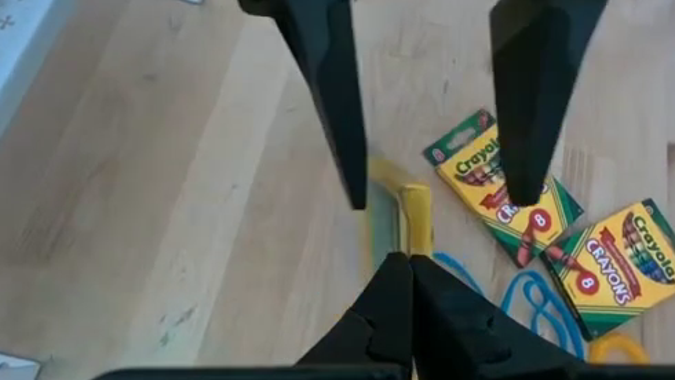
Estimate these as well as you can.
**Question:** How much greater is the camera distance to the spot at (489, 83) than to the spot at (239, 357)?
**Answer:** 7.8 cm

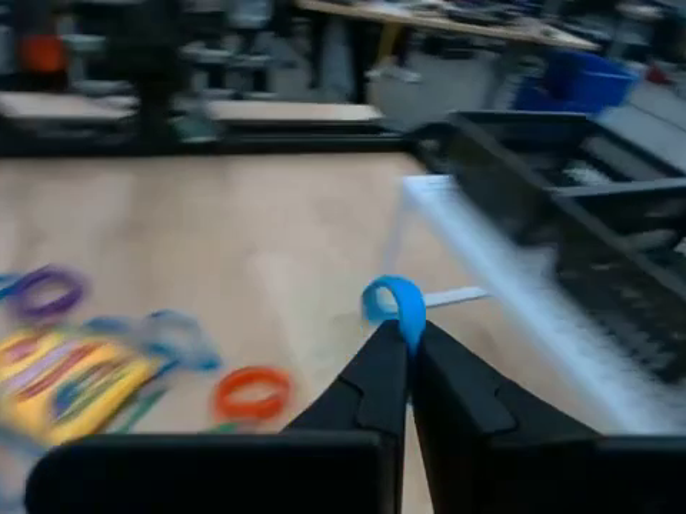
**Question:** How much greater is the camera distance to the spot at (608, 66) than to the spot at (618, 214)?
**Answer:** 269.8 cm

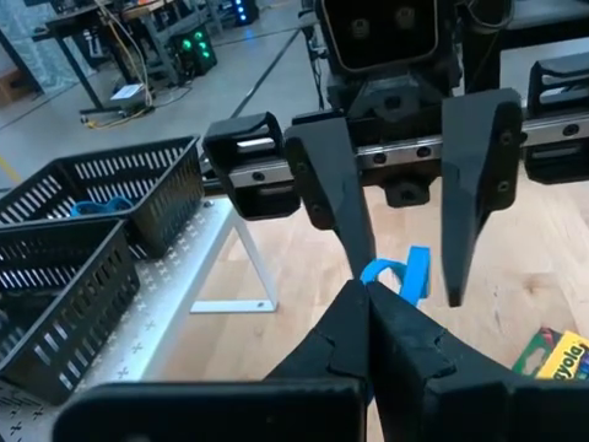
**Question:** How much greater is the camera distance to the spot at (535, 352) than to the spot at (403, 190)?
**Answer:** 9.7 cm

